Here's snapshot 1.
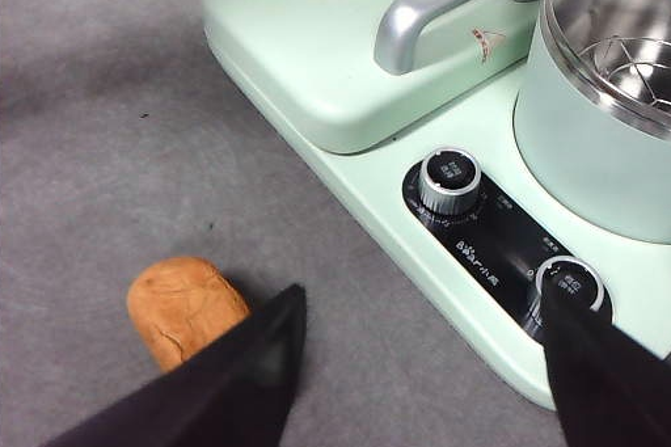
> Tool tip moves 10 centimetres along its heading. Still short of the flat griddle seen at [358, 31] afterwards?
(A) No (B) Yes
B
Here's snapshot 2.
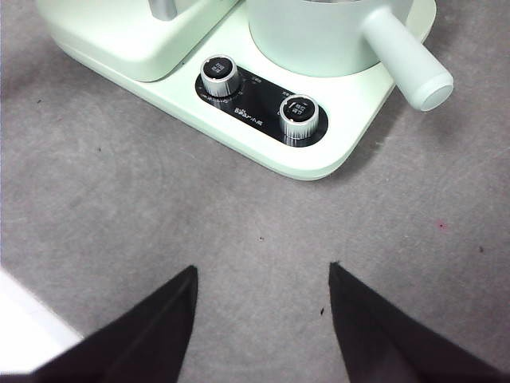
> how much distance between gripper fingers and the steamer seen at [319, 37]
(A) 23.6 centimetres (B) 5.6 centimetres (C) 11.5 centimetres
A
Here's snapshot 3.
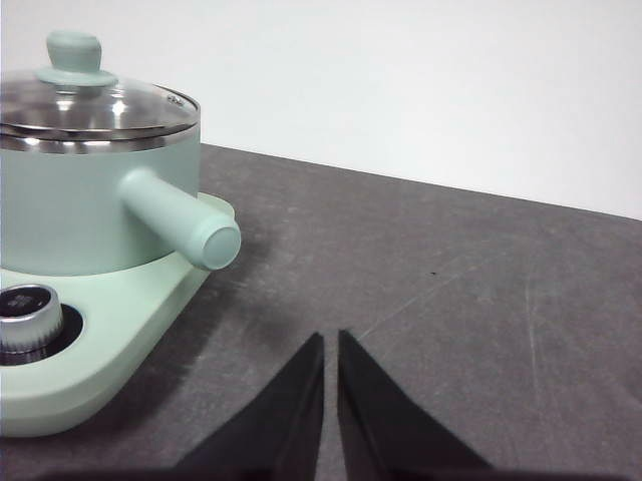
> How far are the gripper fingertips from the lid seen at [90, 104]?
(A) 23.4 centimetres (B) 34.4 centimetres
A
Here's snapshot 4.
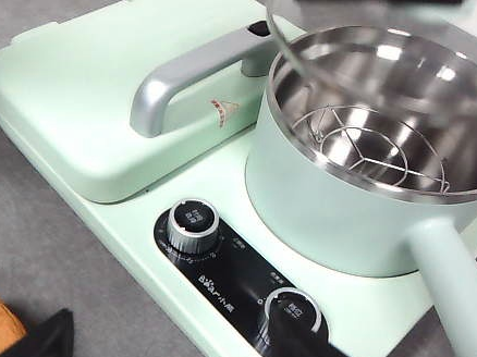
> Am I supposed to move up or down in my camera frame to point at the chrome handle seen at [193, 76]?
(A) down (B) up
B
